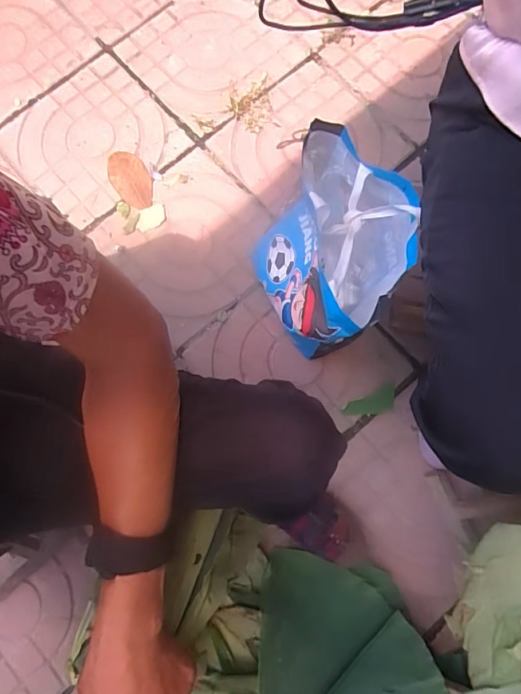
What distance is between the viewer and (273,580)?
0.719 metres

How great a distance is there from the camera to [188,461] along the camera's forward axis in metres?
0.346

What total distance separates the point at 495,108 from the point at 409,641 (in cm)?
70.6

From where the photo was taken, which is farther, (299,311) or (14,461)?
(299,311)

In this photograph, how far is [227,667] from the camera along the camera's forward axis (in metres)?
0.678

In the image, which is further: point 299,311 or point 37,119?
point 37,119

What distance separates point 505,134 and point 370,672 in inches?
27.79

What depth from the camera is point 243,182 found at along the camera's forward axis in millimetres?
874

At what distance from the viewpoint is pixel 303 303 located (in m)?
0.656

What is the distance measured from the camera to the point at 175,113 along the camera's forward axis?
2.969 feet

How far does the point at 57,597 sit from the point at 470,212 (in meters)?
0.810

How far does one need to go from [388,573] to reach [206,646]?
302 mm

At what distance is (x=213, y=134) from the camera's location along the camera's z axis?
35.44 inches

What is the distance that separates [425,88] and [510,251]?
67.6 centimetres

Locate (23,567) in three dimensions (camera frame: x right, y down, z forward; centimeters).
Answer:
(-37.7, 35.1, 72.2)

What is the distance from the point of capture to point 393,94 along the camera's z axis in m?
0.918

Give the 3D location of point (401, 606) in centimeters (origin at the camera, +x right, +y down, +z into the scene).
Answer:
(21.4, 39.6, 69.0)

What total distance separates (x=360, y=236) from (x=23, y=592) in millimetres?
786

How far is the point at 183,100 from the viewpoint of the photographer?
0.907 m

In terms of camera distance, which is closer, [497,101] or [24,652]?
[497,101]

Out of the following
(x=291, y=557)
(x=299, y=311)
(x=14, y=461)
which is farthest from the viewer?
(x=291, y=557)

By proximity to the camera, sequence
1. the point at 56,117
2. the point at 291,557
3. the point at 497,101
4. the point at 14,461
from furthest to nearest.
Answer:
the point at 56,117 → the point at 291,557 → the point at 497,101 → the point at 14,461

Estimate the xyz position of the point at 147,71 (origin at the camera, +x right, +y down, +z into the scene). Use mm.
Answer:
(-226, -555, 911)
